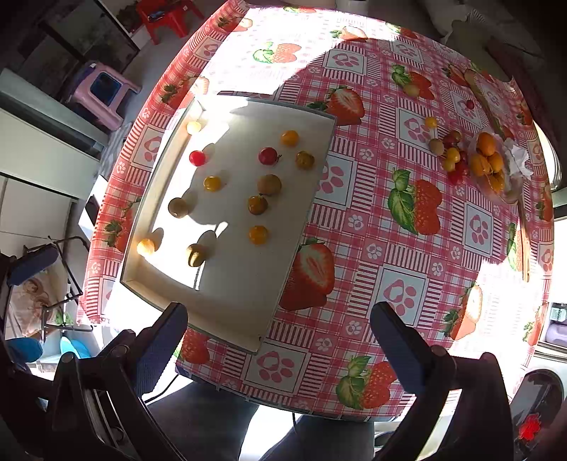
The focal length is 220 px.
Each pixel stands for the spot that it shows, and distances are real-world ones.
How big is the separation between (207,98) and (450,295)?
17.16 inches

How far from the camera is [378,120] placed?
0.834ft

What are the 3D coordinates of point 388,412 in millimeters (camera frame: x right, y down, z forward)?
(158, 244, 209)

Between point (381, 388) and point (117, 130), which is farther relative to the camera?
point (117, 130)

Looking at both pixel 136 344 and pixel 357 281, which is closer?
pixel 136 344

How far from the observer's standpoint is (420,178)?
241 mm

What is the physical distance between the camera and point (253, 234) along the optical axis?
0.24 metres

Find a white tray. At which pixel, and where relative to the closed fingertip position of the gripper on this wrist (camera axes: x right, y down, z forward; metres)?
(226, 312), offset (-0.063, 0.049, 0.120)

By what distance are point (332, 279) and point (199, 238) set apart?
0.554ft

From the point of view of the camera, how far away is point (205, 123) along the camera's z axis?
0.916ft

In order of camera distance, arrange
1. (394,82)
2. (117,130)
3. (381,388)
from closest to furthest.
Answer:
1. (381,388)
2. (394,82)
3. (117,130)

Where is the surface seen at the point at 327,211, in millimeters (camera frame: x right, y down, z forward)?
(58, -35, 251)

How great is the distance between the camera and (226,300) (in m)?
0.25

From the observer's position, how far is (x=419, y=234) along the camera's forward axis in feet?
0.77

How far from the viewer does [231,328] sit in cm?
24.7

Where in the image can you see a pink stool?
[103, 88]

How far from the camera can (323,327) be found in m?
0.24

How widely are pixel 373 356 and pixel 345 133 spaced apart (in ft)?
0.96

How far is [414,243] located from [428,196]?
7.0cm

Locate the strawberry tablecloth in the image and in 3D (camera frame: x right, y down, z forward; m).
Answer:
(390, 227), at (0.137, -0.018, 0.240)
